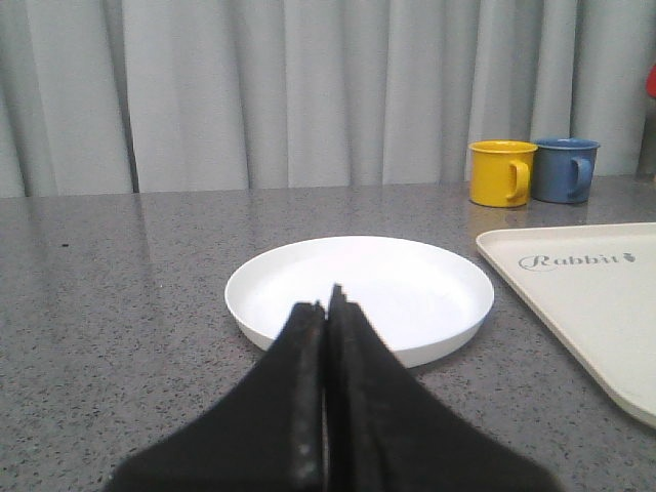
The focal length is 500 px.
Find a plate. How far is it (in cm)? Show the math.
Location: (424, 297)
Opposite edges: (229, 281), (487, 312)
Apparent size = sqrt((487 - 229)^2 + (312 - 281)^2) = 260 px
Real size: about 17.8 cm
Depth = focal length * real size / apparent size = 500 * 17.8 / 260 = 34.2 cm
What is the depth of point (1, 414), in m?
0.261
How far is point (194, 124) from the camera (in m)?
0.683
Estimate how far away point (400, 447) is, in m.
0.063
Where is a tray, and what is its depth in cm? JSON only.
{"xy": [586, 277], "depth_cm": 39.2}
